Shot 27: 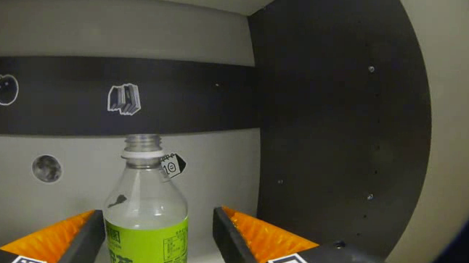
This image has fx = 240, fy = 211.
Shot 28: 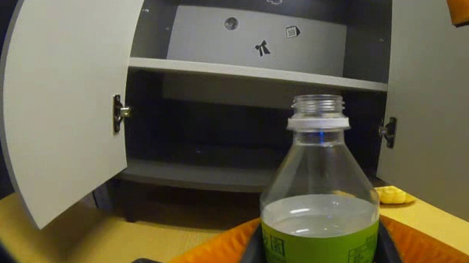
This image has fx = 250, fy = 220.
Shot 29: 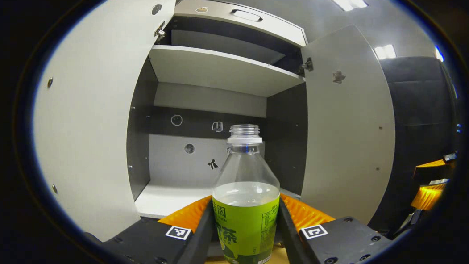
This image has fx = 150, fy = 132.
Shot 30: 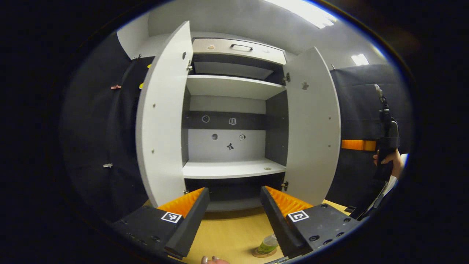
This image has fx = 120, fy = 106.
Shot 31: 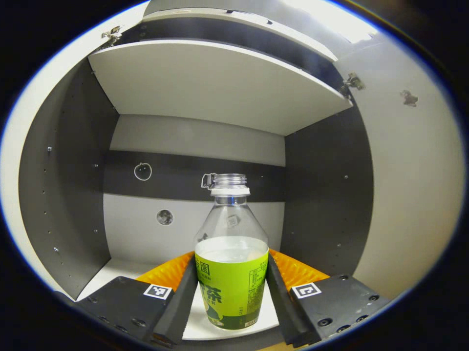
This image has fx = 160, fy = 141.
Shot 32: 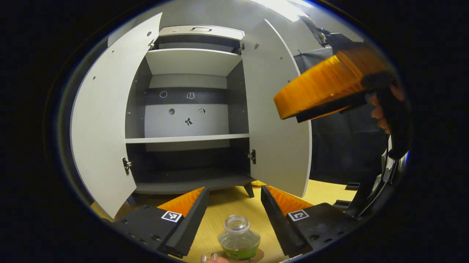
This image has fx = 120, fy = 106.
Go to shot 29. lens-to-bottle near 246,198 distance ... 99 mm
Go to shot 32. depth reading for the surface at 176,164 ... 565 mm
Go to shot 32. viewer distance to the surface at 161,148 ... 534 mm
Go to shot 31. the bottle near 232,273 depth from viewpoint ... 90 mm
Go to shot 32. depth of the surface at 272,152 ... 340 mm
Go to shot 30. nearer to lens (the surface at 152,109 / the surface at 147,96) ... the surface at 147,96
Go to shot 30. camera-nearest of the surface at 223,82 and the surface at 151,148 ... the surface at 151,148
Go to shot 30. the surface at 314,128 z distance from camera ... 351 mm
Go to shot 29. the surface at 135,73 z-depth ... 215 mm
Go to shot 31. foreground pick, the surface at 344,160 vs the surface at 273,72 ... the surface at 273,72
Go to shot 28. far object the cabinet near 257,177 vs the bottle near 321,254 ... the cabinet
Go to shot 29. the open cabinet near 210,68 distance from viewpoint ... 398 mm
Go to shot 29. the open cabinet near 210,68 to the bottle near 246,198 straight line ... 418 mm
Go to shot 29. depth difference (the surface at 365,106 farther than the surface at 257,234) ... 121 mm
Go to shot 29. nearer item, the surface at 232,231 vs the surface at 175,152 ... the surface at 232,231
